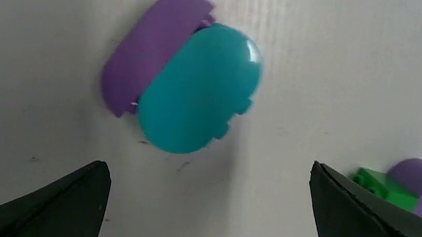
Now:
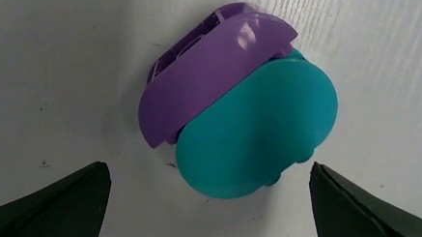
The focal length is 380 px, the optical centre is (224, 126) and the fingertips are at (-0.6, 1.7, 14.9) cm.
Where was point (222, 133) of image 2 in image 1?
[172, 96]
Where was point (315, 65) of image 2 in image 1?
[235, 28]
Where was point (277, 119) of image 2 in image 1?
[214, 78]
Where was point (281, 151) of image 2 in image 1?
[223, 104]
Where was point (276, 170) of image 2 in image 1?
[223, 122]
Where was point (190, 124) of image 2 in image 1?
[146, 93]
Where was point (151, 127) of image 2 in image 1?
[113, 99]
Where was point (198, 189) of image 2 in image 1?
[162, 147]
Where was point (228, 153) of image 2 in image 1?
[180, 113]
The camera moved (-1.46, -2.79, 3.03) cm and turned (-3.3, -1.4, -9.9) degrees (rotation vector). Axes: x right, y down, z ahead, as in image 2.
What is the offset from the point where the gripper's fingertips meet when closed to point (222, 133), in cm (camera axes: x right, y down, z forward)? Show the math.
In image 1: (172, 96)
Lens distortion: small
Without the rotation = (172, 96) rotated by (3.3, 1.4, 9.9) degrees = (189, 66)
Parallax in y = 66 - 133 = -67 px
Pixels from centre = 66 - 126 = -60 px
Depth = (focal length * move down - pixels from centre * move ahead) / parallax = (380 * (-2.79) - (-60) * 3.03) / (-67) = (-1060.2 - (-181.8)) / (-67) = -878.4 / (-67) = 13.1 cm
Right of the camera = (x - centre x) * depth / focal length = (222 - 224) * 13.1 / 380 = -0.1 cm
Down from the camera = (y - centre y) * depth / focal length = (133 - 126) * 13.1 / 380 = 0.2 cm
From the fingertips = (right, down, depth) - fingertips = (-0.1, 0.2, 13.1) - (-0.6, 1.7, 14.9) = (0.5, -1.5, -1.8) cm
Between the fingers? no
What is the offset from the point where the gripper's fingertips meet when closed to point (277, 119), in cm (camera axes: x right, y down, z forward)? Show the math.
In image 1: (214, 78)
Lens distortion: small
Without the rotation = (214, 78) rotated by (3.3, 1.4, 9.9) degrees = (234, 55)
Parallax in y = 55 - 119 = -64 px
Pixels from centre = 55 - 126 = -71 px
Depth = (focal length * move down - pixels from centre * move ahead) / parallax = (380 * (-2.79) - (-71) * 3.03) / (-64) = (-1060.2 - (-215.13)) / (-64) = -845.07 / (-64) = 13.2 cm
Right of the camera = (x - centre x) * depth / focal length = (277 - 224) * 13.2 / 380 = 1.8 cm
Down from the camera = (y - centre y) * depth / focal length = (119 - 126) * 13.2 / 380 = -0.2 cm
From the fingertips = (right, down, depth) - fingertips = (1.8, -0.2, 13.2) - (-0.6, 1.7, 14.9) = (2.4, -1.9, -1.7) cm
Between the fingers? no
